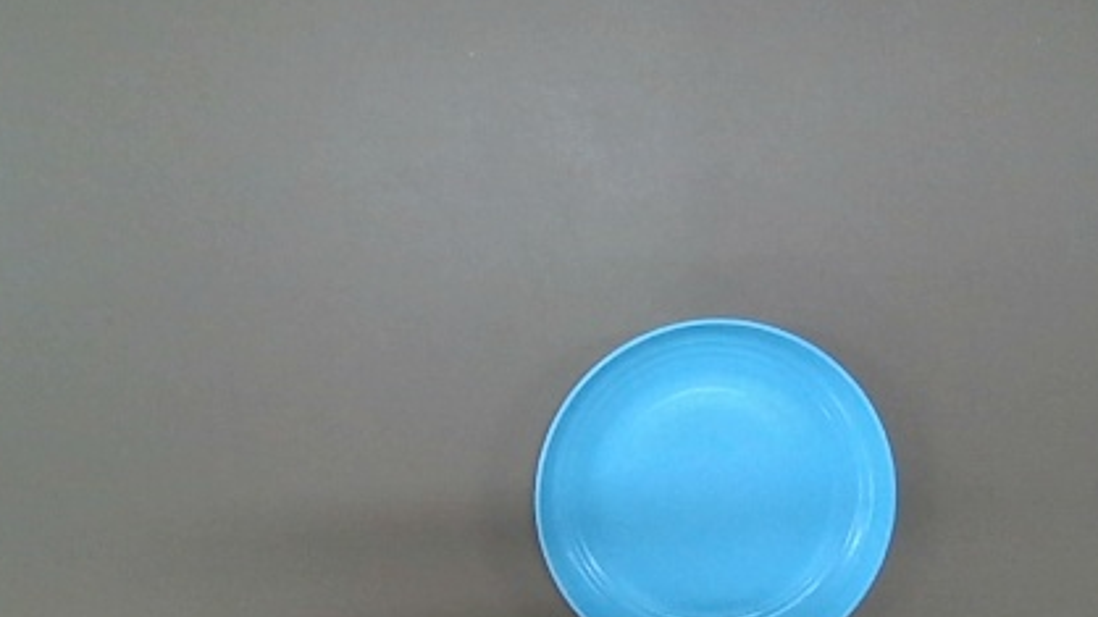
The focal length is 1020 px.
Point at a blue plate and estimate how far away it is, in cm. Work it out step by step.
Position in the image: (715, 463)
Edge pixels: (537, 497), (894, 497)
Size in the image = 894 − 537 = 357 px
Actual size ≈ 19.5 cm
Distance = focal length × actual size / size in the image = 1020 × 19.5 / 357 = 55.7 cm
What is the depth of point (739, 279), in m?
0.571
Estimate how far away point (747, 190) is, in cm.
56.7
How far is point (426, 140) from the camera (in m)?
0.562
